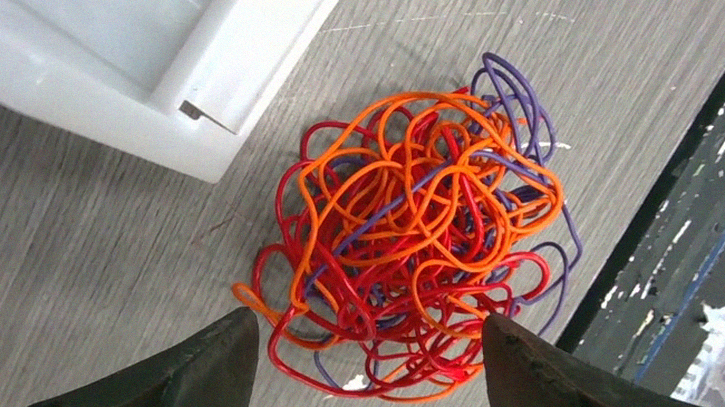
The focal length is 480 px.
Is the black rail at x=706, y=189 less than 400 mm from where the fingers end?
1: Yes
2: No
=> 1
